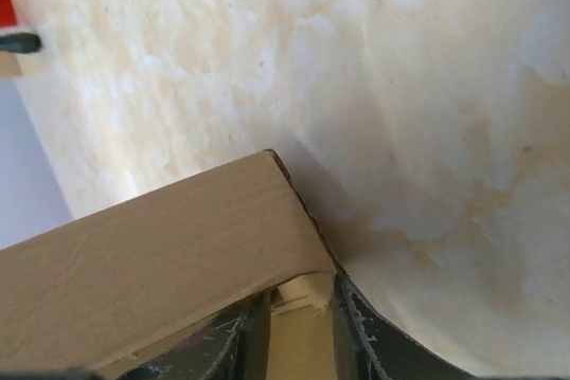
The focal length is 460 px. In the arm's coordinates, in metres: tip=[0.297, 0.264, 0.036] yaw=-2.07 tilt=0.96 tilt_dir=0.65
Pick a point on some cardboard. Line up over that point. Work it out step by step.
Cardboard: at (84, 299)
Where the gripper would land: (349, 260)
Offset right in the picture ≈ -0.017 m
Offset up in the picture ≈ 0.012 m (measured parallel to the ground, though from here the point appears below the landing spot)
Picture right, in the arm's axes = (cos(yaw), sin(yaw)) = (cos(-2.07), sin(-2.07)) = (-0.479, -0.878)
Picture up, in the arm's axes = (-sin(yaw), cos(yaw)) = (0.878, -0.479)
Move = offset right × picture right + offset up × picture up = -0.017 × (-0.479, -0.878) + 0.012 × (0.878, -0.479) = (0.019, 0.009) m
Target = tip + move = (0.297, 0.264) + (0.019, 0.009) = (0.316, 0.273) m
Distance to move = √(0.019² + 0.009²) = 0.021 m
Already lined up (within 0.02 m)? 0.021 ≥ 0.02, so no
